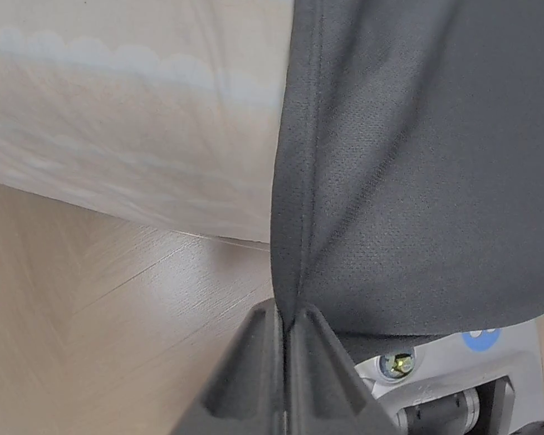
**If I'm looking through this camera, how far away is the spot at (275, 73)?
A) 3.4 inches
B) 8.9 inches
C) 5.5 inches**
C

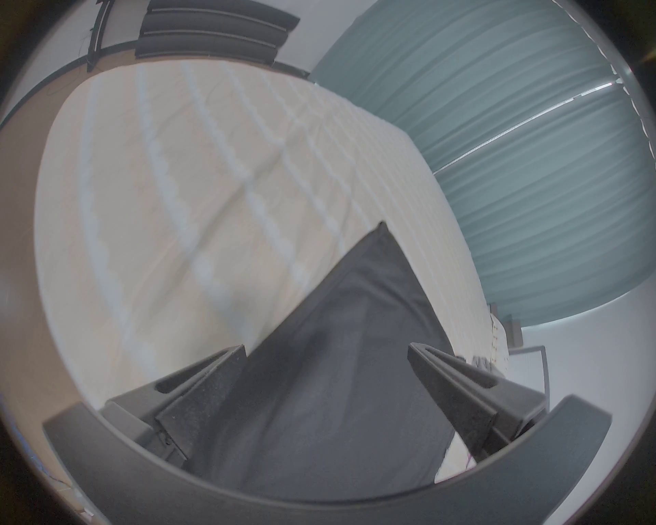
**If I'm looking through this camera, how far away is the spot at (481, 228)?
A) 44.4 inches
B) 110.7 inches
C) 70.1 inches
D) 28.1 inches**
A

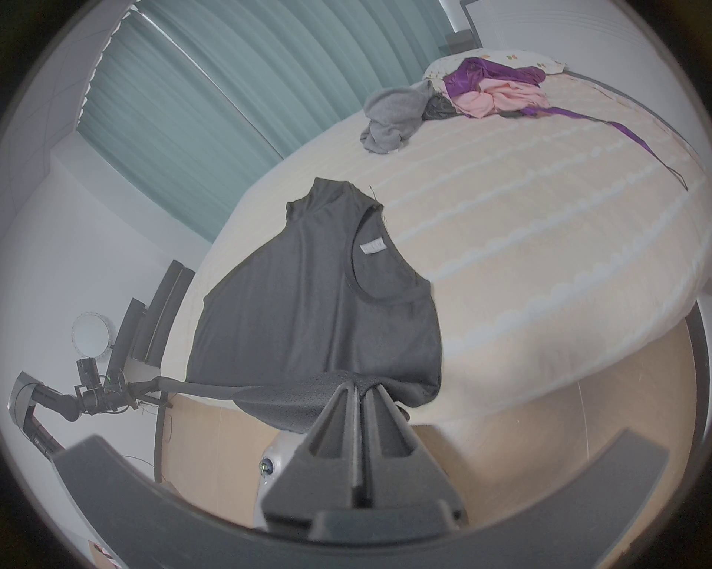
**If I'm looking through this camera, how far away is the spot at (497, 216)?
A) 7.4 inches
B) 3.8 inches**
A

